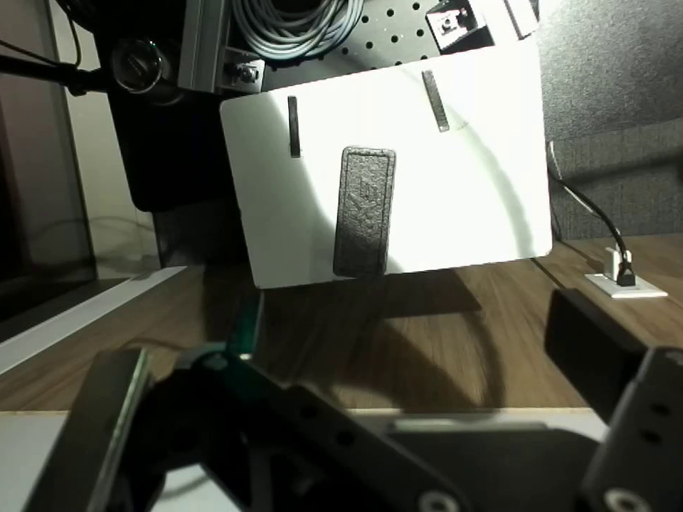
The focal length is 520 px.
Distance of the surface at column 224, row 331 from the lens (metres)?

Around 0.922 metres.

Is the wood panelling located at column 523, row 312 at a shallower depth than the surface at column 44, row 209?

Yep.

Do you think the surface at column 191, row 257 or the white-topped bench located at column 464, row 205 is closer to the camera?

The white-topped bench located at column 464, row 205.

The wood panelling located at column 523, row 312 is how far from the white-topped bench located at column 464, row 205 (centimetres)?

Around 43.6 centimetres.

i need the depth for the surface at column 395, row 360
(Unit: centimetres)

Around 72.8 centimetres.

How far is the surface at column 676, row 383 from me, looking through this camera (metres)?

Around 0.109 metres.

